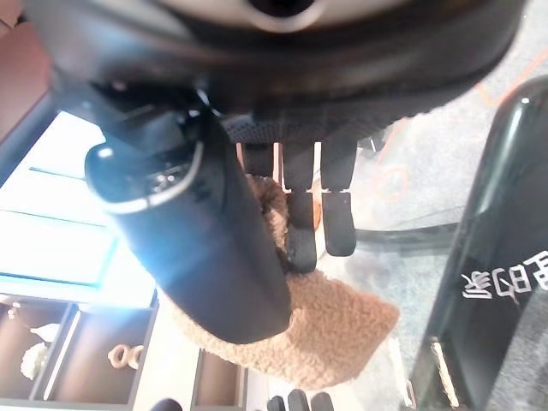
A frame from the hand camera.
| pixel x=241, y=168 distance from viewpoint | 0.063 m. |
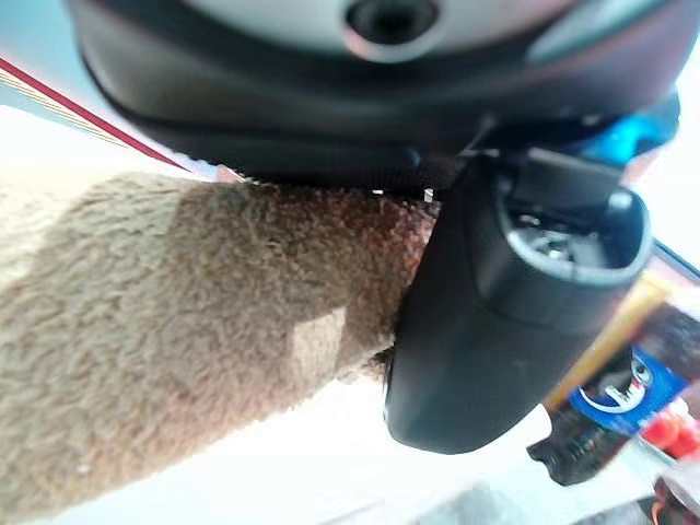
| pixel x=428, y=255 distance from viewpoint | 0.068 m. |
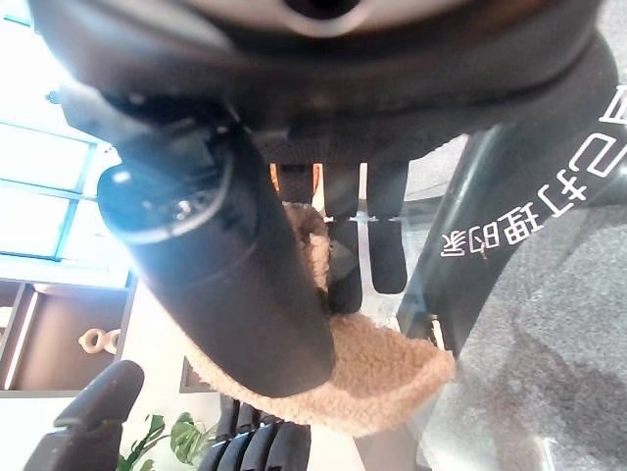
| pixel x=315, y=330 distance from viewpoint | 0.083 m. |
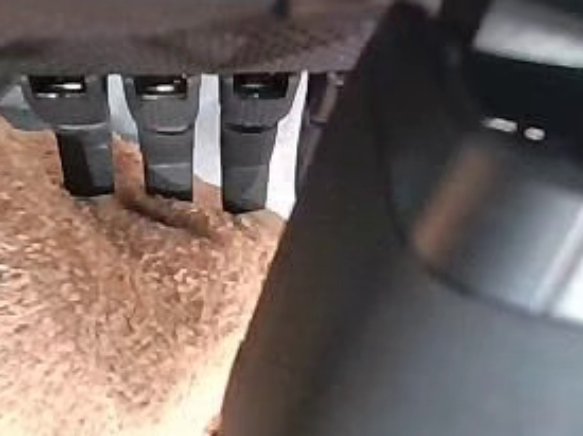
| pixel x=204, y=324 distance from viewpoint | 0.154 m. |
